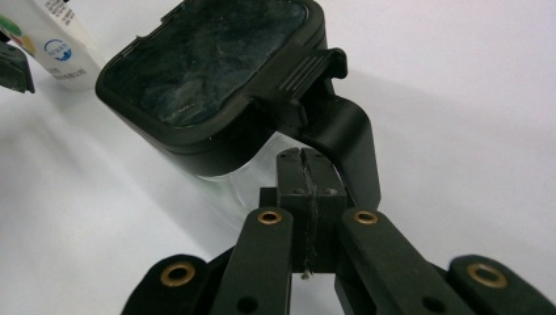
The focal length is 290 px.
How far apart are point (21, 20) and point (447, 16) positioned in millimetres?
323

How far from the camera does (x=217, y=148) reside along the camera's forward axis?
88 mm

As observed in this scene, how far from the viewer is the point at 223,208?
0.167 metres

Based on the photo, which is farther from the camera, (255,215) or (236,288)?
(255,215)

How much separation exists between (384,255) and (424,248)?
0.283 feet

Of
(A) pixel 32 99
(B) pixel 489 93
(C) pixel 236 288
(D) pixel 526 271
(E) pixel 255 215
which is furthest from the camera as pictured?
(A) pixel 32 99

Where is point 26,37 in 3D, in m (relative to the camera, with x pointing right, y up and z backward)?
(-0.201, 0.096, -0.228)

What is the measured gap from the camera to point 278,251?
5.9cm

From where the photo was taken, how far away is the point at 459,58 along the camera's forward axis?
0.604 feet

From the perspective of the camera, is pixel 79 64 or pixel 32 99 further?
pixel 32 99

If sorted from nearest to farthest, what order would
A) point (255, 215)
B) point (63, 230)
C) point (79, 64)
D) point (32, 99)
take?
point (255, 215) → point (63, 230) → point (79, 64) → point (32, 99)

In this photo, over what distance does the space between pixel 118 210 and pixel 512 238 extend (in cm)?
21.4

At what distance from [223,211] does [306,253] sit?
95 mm

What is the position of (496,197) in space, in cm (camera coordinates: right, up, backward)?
(10.3, -1.9, -13.3)

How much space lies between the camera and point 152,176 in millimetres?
194

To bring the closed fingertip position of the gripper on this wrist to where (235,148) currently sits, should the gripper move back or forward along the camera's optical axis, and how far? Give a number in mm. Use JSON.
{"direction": "back", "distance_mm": 21}

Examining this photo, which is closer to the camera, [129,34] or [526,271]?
[526,271]

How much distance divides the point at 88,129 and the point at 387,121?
0.238 m

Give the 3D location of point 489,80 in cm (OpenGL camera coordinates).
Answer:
(12.7, 4.6, -16.9)

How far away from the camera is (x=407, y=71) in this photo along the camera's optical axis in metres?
0.189

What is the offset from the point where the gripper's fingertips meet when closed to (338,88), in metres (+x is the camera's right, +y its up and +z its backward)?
(0.033, 0.054, -0.083)

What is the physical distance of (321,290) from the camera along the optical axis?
0.129m

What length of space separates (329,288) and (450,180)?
80 millimetres

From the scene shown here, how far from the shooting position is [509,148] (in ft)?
0.471

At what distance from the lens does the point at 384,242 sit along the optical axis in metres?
0.062

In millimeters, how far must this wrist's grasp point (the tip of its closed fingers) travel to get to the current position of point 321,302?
61

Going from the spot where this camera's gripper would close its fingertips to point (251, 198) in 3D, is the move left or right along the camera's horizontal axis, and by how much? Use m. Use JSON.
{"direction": "left", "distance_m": 0.024}
